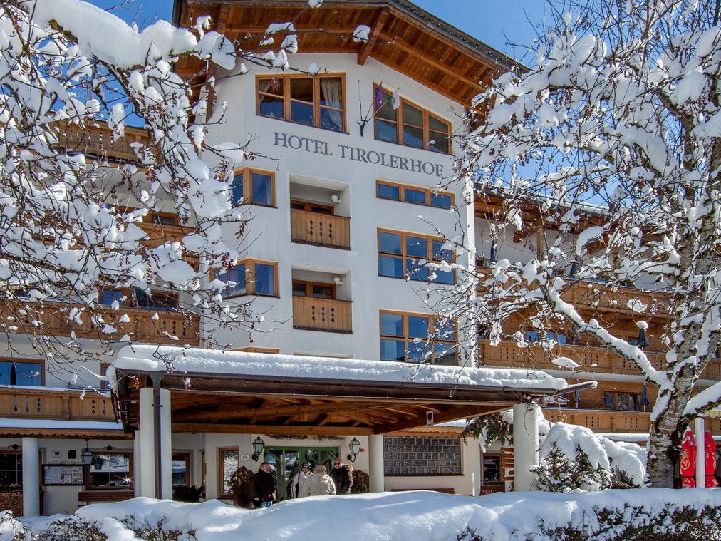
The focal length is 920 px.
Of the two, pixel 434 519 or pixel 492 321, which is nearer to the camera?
pixel 434 519

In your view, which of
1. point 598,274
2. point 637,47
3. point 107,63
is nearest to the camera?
point 107,63

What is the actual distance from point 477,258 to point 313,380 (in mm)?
14687

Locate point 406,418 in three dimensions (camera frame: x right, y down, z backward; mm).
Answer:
(1018, 3294, -20799)

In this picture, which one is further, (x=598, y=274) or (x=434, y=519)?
(x=598, y=274)

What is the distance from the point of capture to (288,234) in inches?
979

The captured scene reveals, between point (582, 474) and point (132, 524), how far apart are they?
8.84 meters

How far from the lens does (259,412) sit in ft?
60.6

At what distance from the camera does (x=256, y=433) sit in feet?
67.9

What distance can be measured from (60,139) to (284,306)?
17.2 metres

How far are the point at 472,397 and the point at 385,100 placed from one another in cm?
1401

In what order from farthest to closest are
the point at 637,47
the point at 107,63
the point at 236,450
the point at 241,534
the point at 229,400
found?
the point at 236,450 → the point at 229,400 → the point at 637,47 → the point at 241,534 → the point at 107,63

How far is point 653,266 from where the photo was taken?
13.2 metres

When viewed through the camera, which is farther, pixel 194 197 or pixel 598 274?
pixel 598 274

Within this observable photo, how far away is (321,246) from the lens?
25564 mm

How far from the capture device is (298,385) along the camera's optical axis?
14.3 metres

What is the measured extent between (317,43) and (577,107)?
50.8 ft

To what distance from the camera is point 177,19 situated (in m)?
24.8

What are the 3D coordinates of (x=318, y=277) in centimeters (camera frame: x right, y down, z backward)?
(-120, 20, -2637)

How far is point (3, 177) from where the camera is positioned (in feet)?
20.0

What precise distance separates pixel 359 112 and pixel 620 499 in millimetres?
18193

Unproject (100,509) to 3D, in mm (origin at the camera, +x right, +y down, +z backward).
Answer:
(-2643, 2425, -9342)

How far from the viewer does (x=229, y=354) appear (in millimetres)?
13562
